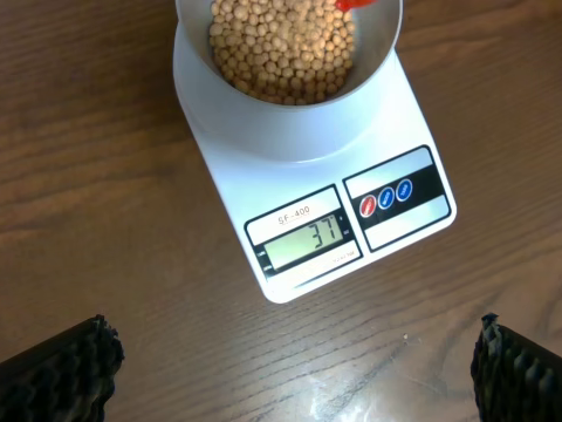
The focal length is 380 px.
**Question:** So how far away from us is pixel (534, 380) in this picture? Roughly is fine.
**Answer:** About 73 mm

**Question:** The brown wooden table at (39, 176) is how far from the camera? Roughly is fine.
**Answer:** About 265 mm

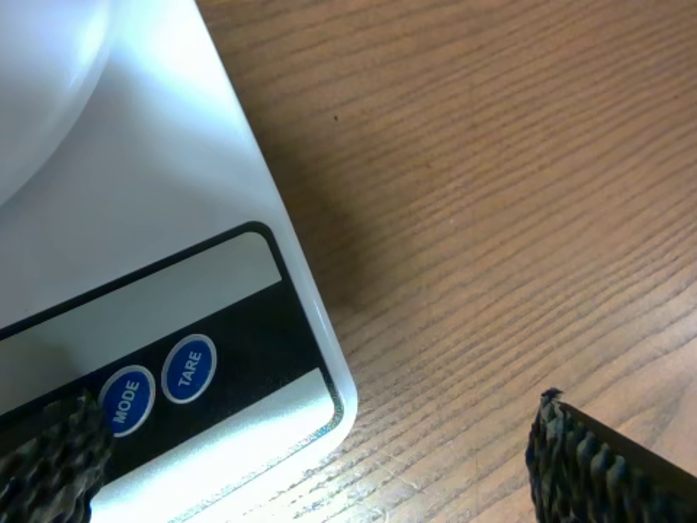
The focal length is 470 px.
**Question:** So how far away from us is the scale at (188, 204) in this picture? Roughly is fine.
**Answer:** About 98 mm

**Question:** Pixel (51, 262) is how far from the camera? Roughly is fine.
**Answer:** About 87 mm

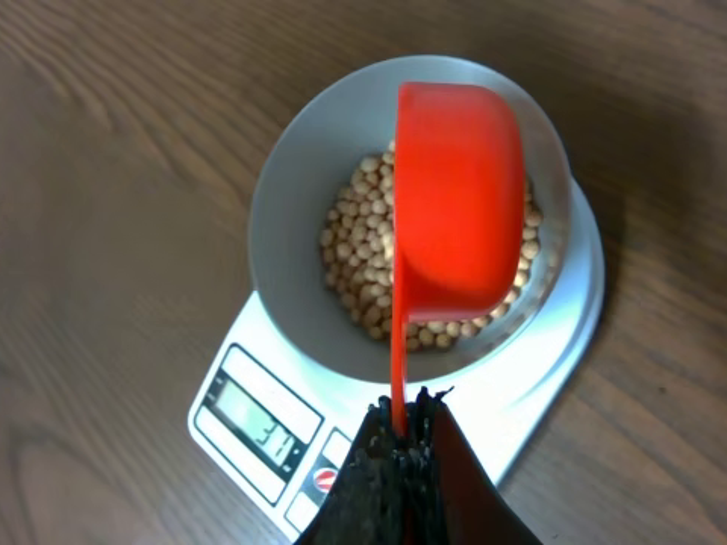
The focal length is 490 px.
**Question:** So how far away from us is the white digital kitchen scale at (521, 377) in this picture? Roughly is fine.
**Answer:** About 189 mm

**Question:** Pixel (485, 79) is how far from the camera? Roughly is fine.
**Answer:** About 166 mm

